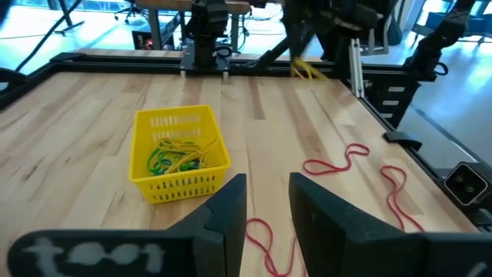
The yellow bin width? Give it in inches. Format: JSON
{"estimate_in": 4.5}

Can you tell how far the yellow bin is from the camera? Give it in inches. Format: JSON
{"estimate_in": 15.7}

